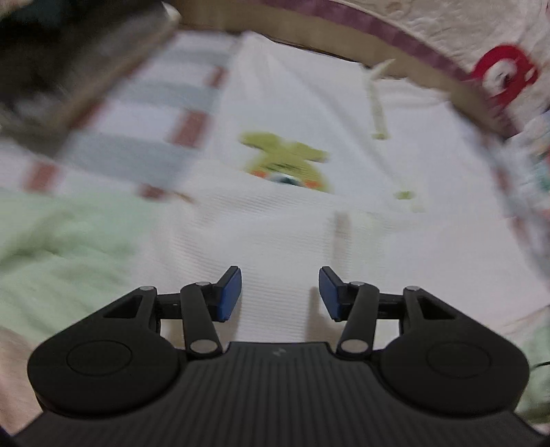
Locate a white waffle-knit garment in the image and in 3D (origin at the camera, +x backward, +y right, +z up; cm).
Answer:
[292, 234], at (-21.6, 1.3, -1.8)

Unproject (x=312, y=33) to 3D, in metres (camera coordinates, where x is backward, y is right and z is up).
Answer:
(-0.462, 0.078, 0.398)

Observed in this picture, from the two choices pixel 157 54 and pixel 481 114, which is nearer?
pixel 157 54

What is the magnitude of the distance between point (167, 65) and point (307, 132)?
29.1cm

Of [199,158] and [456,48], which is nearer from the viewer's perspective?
[199,158]

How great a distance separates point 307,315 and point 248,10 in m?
0.58

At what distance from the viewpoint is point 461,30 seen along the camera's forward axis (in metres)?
0.34

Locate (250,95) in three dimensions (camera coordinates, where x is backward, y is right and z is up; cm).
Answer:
(-35.0, -4.0, 17.5)

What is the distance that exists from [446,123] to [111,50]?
0.65 metres

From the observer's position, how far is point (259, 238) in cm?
20.8

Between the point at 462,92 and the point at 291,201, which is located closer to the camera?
the point at 291,201

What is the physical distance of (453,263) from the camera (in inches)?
10.24

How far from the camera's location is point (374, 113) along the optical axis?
37.3 centimetres

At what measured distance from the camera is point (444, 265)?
253 mm

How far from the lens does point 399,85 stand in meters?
0.47

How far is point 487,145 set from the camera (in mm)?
483

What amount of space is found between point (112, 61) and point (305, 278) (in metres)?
0.42

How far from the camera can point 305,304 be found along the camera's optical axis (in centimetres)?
18.3
